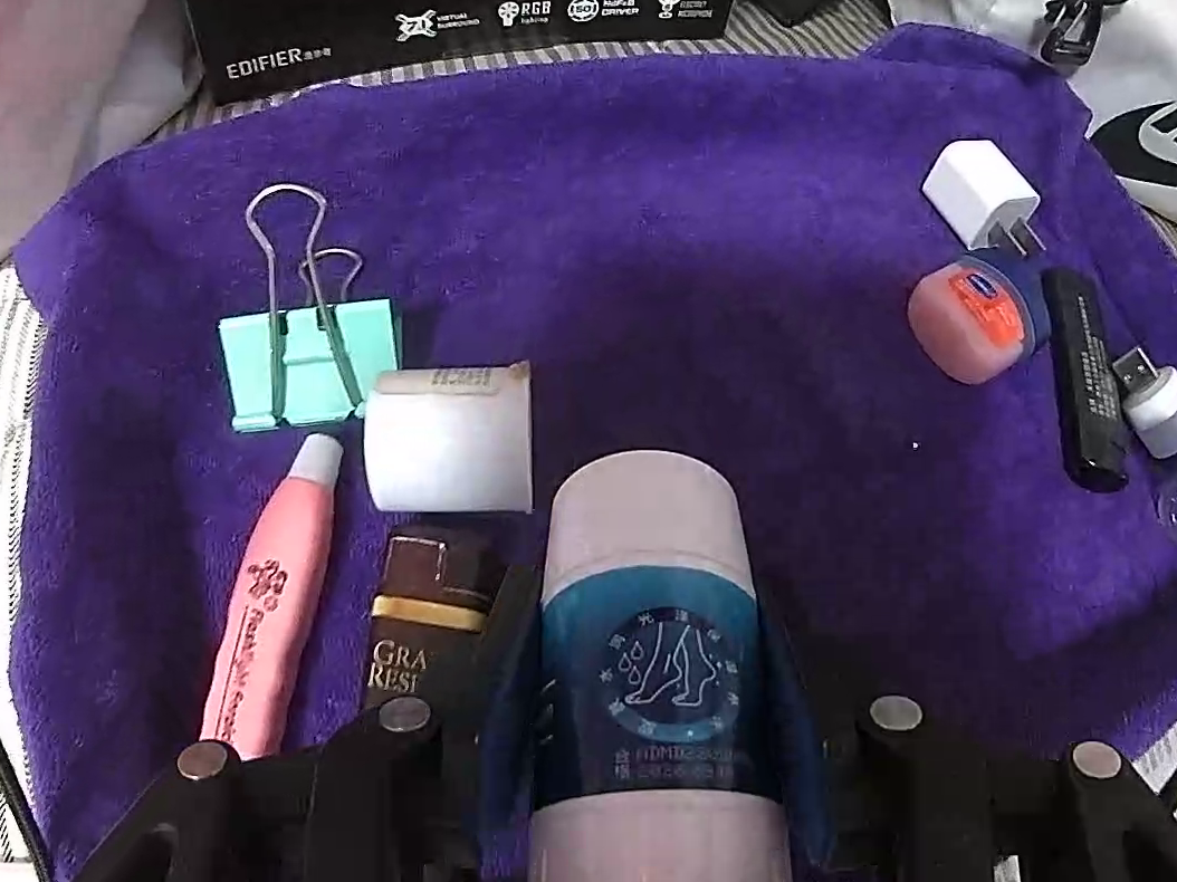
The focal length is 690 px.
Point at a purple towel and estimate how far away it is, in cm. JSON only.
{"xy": [660, 212], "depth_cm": 19.3}
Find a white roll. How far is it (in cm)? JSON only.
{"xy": [452, 439], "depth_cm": 12.2}
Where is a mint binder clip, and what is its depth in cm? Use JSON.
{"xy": [307, 358], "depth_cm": 13.8}
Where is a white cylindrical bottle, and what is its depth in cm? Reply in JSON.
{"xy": [646, 683], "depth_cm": 8.6}
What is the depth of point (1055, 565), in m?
0.156
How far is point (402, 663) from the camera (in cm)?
11.5
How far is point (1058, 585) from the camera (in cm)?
15.4
